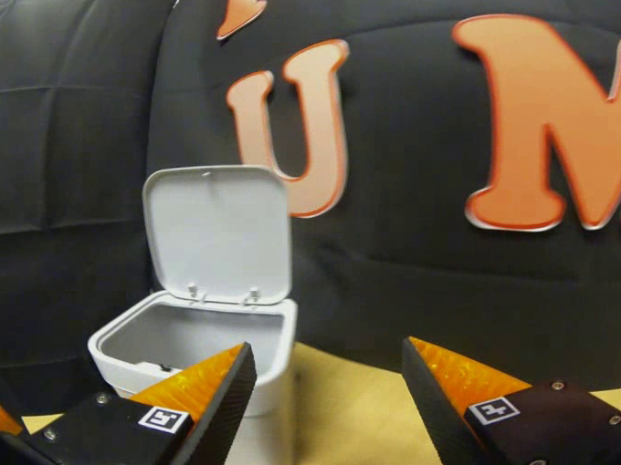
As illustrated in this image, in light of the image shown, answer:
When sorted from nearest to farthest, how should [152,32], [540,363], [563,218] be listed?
[563,218] → [540,363] → [152,32]

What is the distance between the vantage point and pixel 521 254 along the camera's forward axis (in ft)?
0.959

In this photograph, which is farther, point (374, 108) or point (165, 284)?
point (165, 284)

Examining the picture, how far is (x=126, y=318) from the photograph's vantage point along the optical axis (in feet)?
0.989

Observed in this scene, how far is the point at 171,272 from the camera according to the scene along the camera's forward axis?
407mm

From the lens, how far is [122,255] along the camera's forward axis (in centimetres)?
62.6

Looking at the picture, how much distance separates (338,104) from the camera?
38.2 centimetres

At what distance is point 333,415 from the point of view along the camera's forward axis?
1.379 feet

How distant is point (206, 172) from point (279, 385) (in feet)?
0.974

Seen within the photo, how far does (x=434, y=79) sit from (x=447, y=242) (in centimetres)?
24.0

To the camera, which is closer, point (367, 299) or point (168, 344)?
point (168, 344)

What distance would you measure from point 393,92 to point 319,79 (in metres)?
0.123

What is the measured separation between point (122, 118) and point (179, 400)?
75.2 centimetres

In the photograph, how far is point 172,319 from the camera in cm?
40.0

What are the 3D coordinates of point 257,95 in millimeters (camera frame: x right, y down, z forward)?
(-101, -288, 480)

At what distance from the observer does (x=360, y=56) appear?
33.5 centimetres

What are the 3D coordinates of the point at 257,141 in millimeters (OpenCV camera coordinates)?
(-100, -191, 511)

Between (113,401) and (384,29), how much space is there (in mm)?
480

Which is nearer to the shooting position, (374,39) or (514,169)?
(514,169)

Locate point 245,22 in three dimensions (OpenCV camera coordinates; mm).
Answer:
(-146, -510, 458)

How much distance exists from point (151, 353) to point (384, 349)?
1.288 feet

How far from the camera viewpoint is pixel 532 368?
12.10 inches

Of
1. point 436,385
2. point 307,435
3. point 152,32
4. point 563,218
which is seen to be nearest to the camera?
point 436,385
